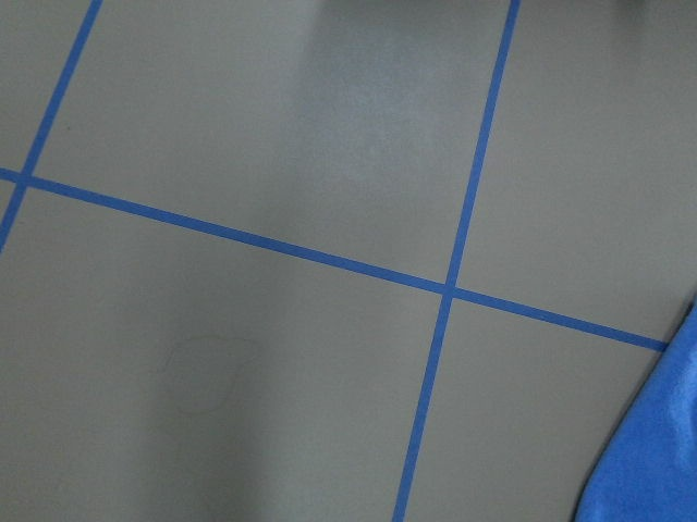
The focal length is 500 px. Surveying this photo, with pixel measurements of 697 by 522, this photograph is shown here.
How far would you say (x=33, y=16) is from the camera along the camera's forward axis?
479 millimetres

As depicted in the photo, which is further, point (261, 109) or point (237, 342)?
point (261, 109)

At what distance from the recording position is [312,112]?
1.602 feet

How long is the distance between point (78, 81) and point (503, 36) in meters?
0.422

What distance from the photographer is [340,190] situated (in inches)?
18.82

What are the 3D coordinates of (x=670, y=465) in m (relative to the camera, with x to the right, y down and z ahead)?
(0.293, 0.189, 0.457)

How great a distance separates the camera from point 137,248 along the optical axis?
0.453 metres

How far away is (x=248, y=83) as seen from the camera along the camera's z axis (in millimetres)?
488

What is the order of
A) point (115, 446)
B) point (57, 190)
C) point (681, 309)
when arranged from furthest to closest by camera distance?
point (681, 309), point (57, 190), point (115, 446)

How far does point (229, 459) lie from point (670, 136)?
1.754 feet

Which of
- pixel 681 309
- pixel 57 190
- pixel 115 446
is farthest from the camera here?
pixel 681 309

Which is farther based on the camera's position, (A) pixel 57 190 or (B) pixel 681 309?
(B) pixel 681 309

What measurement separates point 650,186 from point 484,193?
17.4cm

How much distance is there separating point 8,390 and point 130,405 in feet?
0.335

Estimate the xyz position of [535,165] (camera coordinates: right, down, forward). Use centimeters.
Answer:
(18.4, -9.3, 50.0)

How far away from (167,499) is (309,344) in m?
0.175

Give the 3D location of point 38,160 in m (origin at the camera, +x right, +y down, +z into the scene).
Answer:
(-0.283, -0.090, 0.458)

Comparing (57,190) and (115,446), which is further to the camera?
(57,190)

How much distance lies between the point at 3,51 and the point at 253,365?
378mm

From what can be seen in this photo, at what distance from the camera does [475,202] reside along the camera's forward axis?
488mm

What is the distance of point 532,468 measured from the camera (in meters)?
0.454

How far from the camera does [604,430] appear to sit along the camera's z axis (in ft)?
1.534

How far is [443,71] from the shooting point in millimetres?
508
